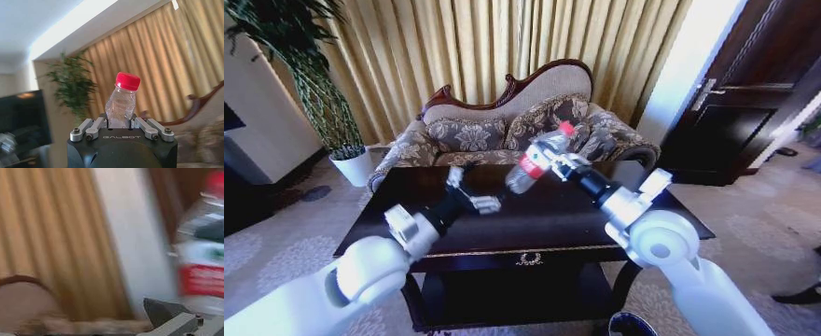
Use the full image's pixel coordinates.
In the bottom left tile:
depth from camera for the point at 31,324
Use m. 1.6 m.
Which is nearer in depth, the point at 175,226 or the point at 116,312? The point at 175,226.
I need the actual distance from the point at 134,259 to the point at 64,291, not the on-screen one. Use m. 0.6 m.
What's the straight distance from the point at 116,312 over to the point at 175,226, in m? 1.1 m.
